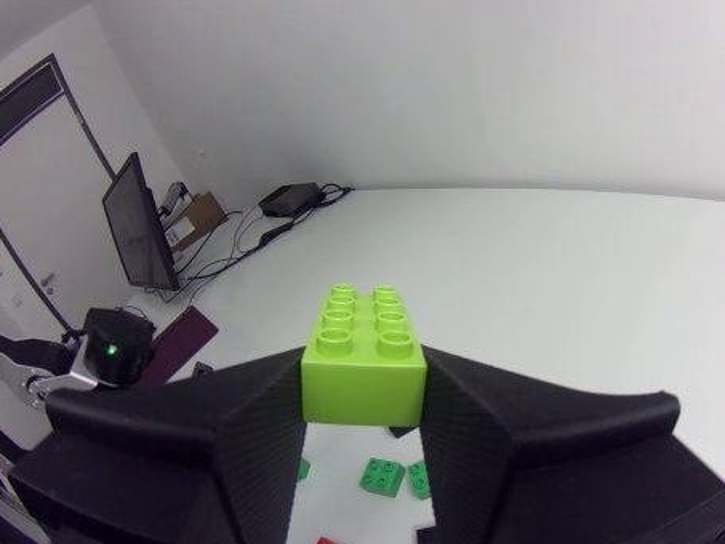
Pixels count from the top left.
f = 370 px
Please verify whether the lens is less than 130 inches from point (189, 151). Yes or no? Yes
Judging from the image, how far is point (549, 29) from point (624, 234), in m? 0.315 metres
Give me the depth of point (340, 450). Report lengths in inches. 14.2 inches
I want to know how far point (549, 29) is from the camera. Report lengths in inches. 15.5 inches
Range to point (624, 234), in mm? 398 millimetres
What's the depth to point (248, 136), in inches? 51.3 inches
